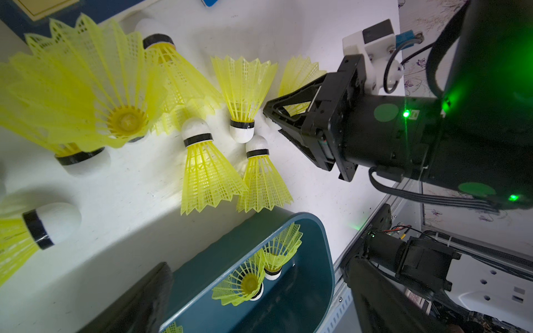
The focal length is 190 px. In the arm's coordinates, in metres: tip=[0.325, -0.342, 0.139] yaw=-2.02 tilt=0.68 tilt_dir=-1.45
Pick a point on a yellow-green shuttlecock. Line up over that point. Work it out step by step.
Yellow-green shuttlecock: at (241, 287)
Where the gripper would land: (197, 202)
Error right in the image ≈ 0.038 m
Error up in the image ≈ -0.094 m
Image right, in the arm's axes = (cos(yaw), sin(yaw)) = (cos(-2.02), sin(-2.02)) = (-0.434, -0.901)
Image up, in the arm's axes = (-sin(yaw), cos(yaw)) = (0.901, -0.434)
Move = error right × image right + error up × image up = 0.038 × (-0.434, -0.901) + (-0.094) × (0.901, -0.434) = (-0.101, 0.007) m
New position = tip + move = (0.325, -0.342) + (-0.101, 0.007) = (0.224, -0.335) m
Length of the move = √((-0.101)² + 0.007²) = 0.101 m
Lined up to begin with (within 0.02 m)? 0.101 ≥ 0.02, so no
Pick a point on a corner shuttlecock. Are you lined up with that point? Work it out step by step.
Corner shuttlecock: at (267, 193)
Where the gripper would land: (197, 202)
Error right in the image ≈ 0.059 m
Error up in the image ≈ 0.011 m
Image right, in the arm's axes = (cos(yaw), sin(yaw)) = (cos(-2.02), sin(-2.02)) = (-0.434, -0.901)
Image up, in the arm's axes = (-sin(yaw), cos(yaw)) = (0.901, -0.434)
Move = error right × image right + error up × image up = 0.059 × (-0.434, -0.901) + 0.011 × (0.901, -0.434) = (-0.016, -0.058) m
New position = tip + move = (0.325, -0.342) + (-0.016, -0.058) = (0.309, -0.400) m
Length of the move = √((-0.016)² + (-0.058)²) = 0.060 m
Lined up (within 0.02 m)? 0.060 ≥ 0.02, so no
